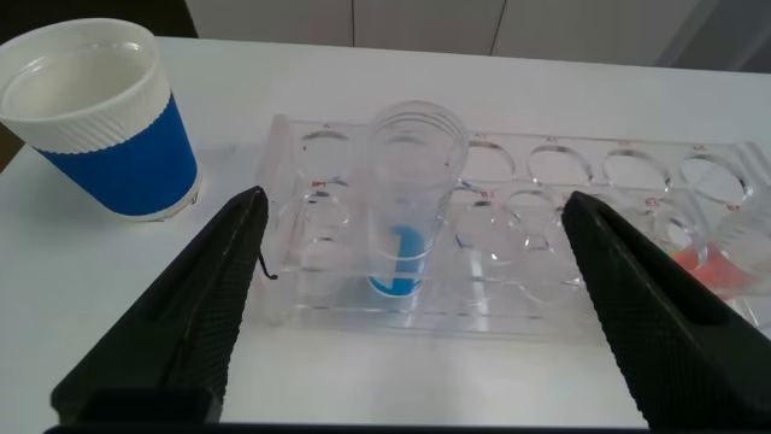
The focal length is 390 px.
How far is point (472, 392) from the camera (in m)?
0.19
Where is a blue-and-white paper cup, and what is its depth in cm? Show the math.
Position in the image: (76, 54)
Endpoints: (58, 23), (123, 216)
Apparent span = √((123 − 58)² + (216 − 23)²) = 204 px
Physical span ≈ 10.1 cm
Depth = focal length × physical span / apparent span = 390 × 10.1 / 204 = 19.3 cm
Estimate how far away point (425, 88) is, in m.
0.31
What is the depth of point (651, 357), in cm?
7.9
